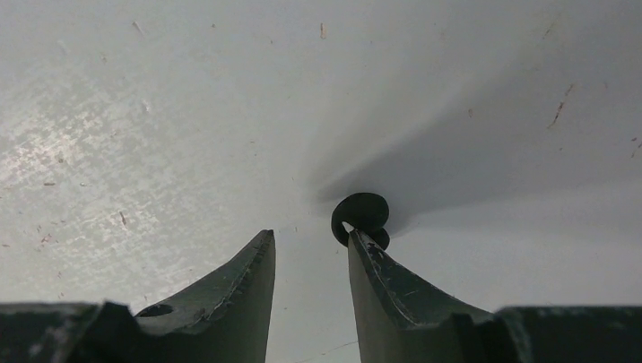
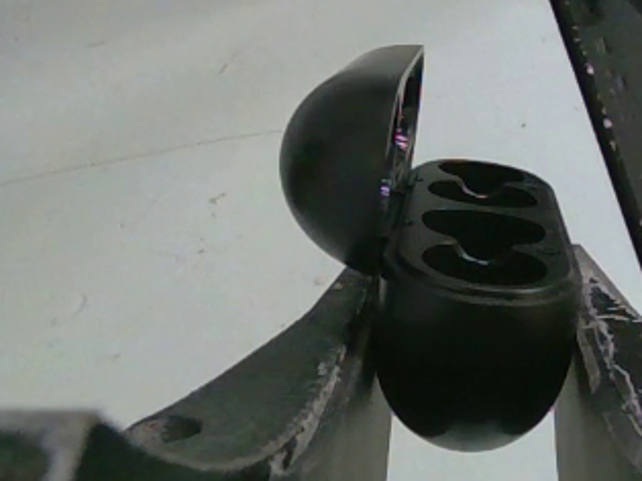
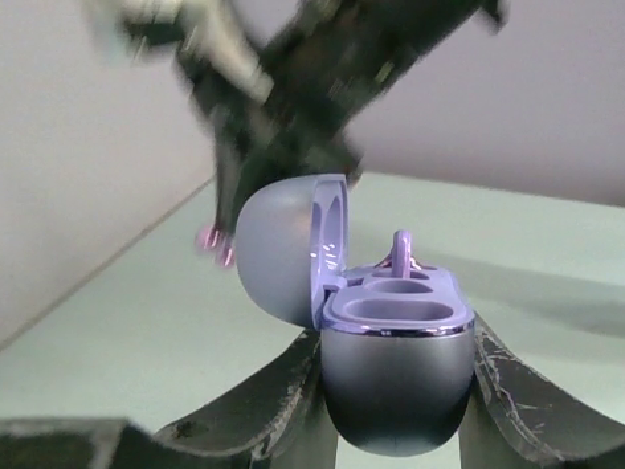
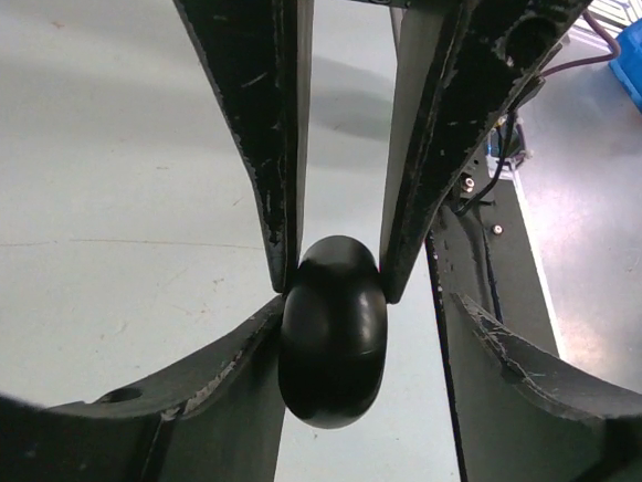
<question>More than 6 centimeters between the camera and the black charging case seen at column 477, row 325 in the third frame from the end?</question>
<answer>yep</answer>
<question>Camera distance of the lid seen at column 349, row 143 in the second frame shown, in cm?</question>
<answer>approximately 11.6 centimeters</answer>
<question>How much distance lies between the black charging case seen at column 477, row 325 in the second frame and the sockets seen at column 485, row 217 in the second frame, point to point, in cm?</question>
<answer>approximately 2.0 centimeters</answer>
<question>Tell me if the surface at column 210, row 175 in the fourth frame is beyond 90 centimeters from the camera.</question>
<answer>nope</answer>
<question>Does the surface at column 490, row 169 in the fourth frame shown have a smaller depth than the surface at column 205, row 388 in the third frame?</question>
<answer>yep</answer>
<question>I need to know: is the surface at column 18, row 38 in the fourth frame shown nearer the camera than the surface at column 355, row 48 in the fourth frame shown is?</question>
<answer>yep</answer>
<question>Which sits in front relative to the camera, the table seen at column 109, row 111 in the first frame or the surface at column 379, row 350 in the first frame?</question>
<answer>the surface at column 379, row 350 in the first frame</answer>
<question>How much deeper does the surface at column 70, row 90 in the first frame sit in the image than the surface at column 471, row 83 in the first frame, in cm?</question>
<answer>approximately 2.5 centimeters</answer>
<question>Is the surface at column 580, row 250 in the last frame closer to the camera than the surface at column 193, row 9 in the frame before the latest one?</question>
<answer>nope</answer>
